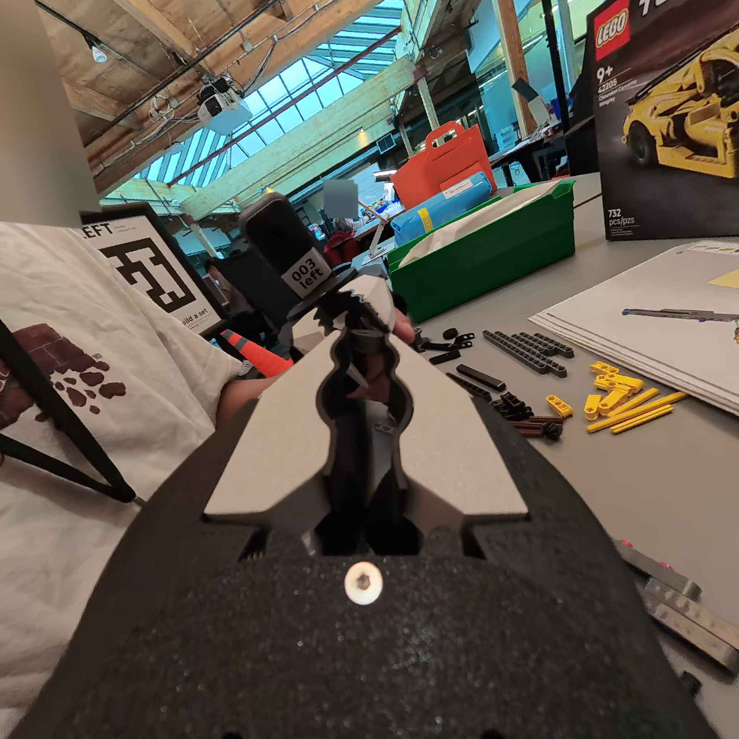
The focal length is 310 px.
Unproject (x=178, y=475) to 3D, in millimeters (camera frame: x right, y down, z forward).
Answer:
(-44, 24, 71)

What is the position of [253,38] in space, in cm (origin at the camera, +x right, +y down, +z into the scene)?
(-141.9, -403.1, 377.8)

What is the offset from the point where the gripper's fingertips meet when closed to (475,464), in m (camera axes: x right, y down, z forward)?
(0.026, 0.038, -0.078)

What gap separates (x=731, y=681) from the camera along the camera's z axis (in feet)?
0.374

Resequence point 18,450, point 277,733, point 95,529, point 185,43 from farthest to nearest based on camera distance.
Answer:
point 185,43
point 95,529
point 18,450
point 277,733

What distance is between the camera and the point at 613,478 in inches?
7.47

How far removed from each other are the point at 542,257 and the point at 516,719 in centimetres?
55.0

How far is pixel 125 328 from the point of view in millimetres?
287

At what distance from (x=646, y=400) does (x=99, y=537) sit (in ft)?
1.248

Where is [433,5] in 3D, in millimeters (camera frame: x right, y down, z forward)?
(946, -5400, 4606)

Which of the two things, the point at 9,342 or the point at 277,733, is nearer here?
the point at 277,733

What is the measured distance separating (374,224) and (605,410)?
301.1 cm

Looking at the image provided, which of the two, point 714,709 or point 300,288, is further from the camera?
point 300,288

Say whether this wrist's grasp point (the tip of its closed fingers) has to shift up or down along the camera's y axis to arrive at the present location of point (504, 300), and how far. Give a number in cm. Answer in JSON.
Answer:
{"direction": "up", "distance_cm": 8.7}

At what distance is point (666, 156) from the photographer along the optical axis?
1.133ft

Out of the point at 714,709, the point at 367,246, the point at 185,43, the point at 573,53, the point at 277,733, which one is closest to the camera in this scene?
the point at 277,733

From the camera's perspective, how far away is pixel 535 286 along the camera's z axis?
0.449 metres

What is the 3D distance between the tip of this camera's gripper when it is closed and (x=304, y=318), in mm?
103

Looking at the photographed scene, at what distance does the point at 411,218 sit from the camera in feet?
3.745

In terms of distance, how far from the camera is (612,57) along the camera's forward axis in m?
0.347

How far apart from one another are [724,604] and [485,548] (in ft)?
0.521

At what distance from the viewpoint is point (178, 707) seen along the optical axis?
3.8 cm

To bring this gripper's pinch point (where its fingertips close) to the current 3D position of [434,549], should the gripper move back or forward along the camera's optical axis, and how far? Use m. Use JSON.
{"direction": "back", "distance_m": 0.095}

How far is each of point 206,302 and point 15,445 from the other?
0.628 metres

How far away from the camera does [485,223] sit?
0.463 metres

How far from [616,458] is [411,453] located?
0.639 feet

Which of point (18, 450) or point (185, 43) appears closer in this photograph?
point (18, 450)
